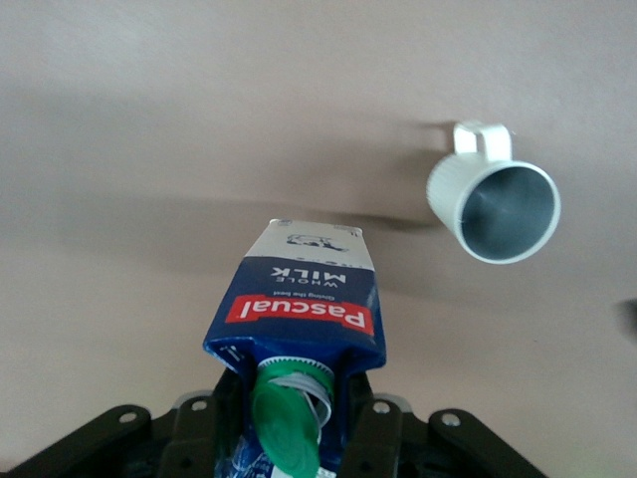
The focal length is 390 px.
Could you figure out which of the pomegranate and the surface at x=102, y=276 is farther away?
Not in frame
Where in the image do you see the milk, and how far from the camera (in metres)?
x=300, y=299, 0.154 metres
